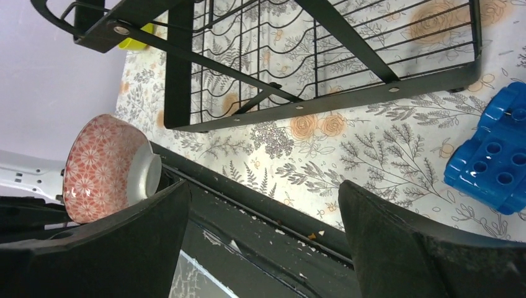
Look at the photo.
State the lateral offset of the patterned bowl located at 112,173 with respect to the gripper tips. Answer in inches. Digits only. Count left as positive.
5.5
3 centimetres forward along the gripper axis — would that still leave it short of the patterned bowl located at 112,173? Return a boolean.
true
